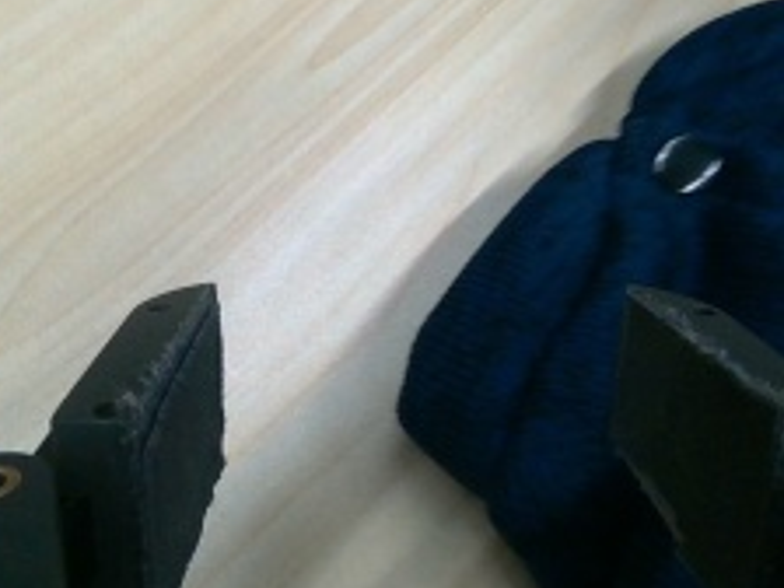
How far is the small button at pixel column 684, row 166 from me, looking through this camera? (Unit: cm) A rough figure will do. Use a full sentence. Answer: From the viewpoint of this photo, the small button at pixel column 684, row 166 is 16 cm away.
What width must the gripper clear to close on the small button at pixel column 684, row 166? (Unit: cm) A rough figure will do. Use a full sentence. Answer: For the small button at pixel column 684, row 166, the width is 1 cm.
